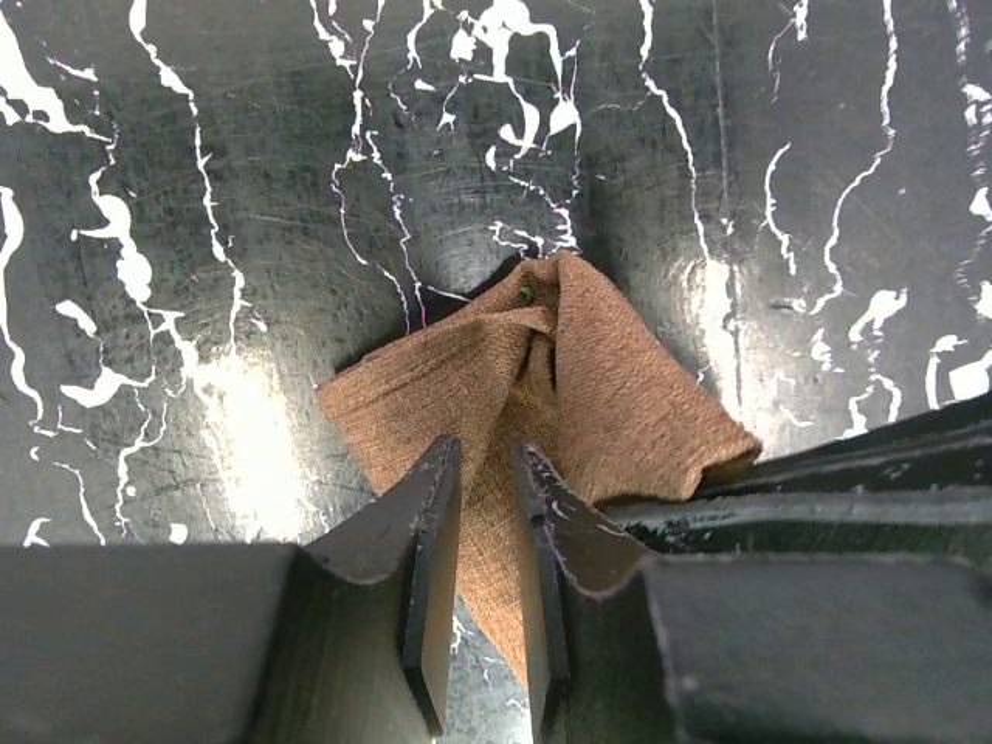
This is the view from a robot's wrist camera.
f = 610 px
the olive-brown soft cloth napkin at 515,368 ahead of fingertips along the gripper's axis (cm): 3.0
